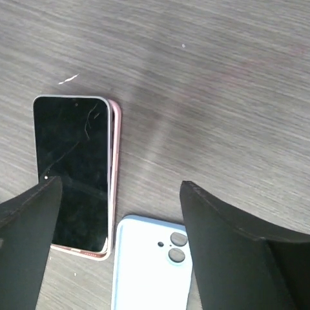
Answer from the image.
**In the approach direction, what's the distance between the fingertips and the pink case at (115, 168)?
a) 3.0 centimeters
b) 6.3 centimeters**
b

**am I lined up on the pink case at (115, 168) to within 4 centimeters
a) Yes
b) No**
b

